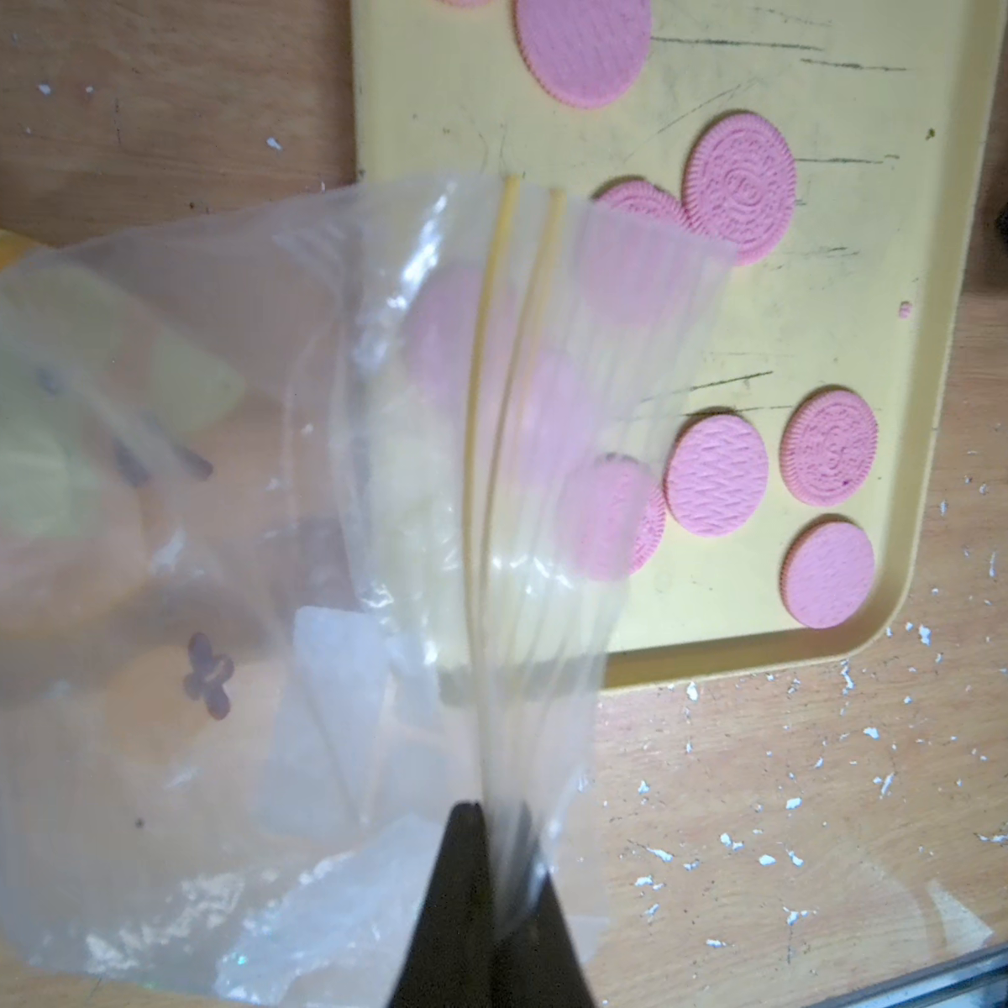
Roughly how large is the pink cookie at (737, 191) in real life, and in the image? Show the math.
Real size ≈ 4.2 cm
Endpoints: (705, 235), (780, 135)
Size in pixels = √((780 - 705)² + (235 - 135)²) = 125 px
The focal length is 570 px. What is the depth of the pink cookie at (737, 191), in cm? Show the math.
Depth = focal length × real size / size in pixels = 570 × 4.2 / 125 = 19.2 cm
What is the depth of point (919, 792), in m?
0.289
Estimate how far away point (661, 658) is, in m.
0.223
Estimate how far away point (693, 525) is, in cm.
21.5
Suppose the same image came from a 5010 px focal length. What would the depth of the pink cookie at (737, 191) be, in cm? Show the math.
Depth = focal length × real size / size in pixels = 5010 × 4.2 / 125 = 168.3 cm
